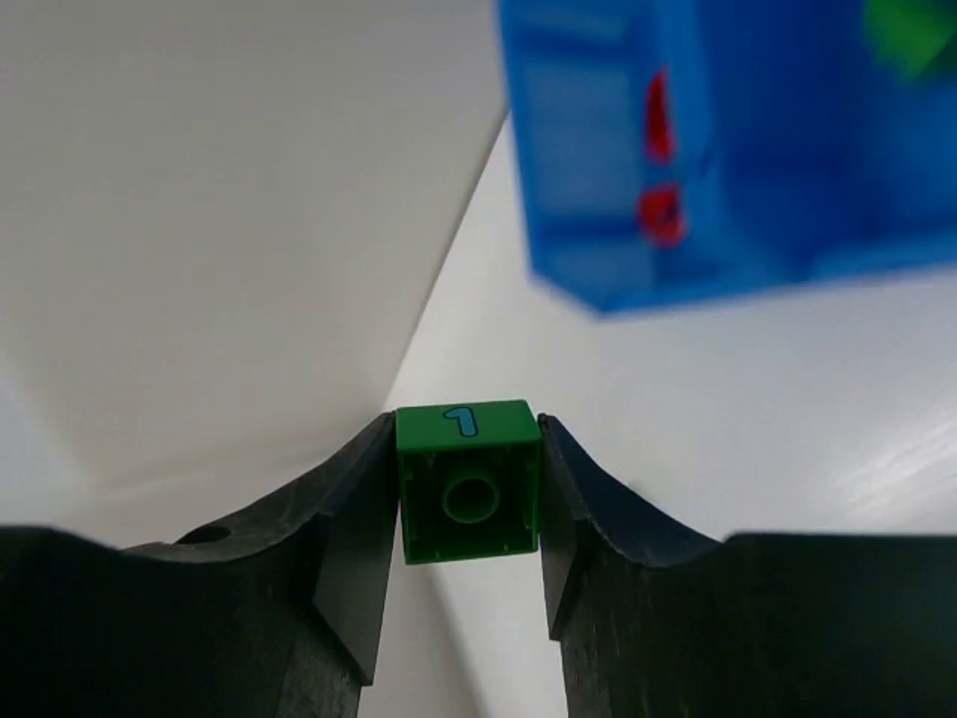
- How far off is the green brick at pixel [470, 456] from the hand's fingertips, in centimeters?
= 1.8
